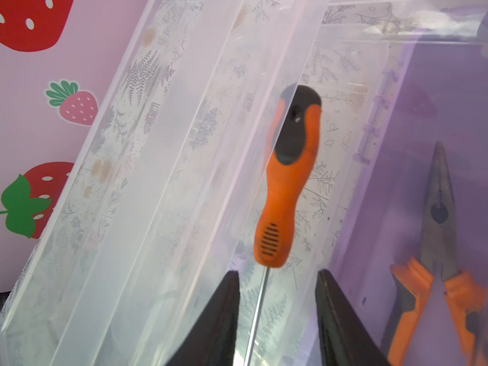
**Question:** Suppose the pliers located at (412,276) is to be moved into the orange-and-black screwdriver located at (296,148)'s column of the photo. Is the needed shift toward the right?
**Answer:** No.

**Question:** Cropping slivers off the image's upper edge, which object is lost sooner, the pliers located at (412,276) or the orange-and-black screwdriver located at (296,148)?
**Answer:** The orange-and-black screwdriver.

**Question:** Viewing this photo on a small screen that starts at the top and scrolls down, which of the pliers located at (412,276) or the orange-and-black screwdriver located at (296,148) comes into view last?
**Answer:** The pliers.

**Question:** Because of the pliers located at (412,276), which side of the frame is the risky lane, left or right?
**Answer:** Right.

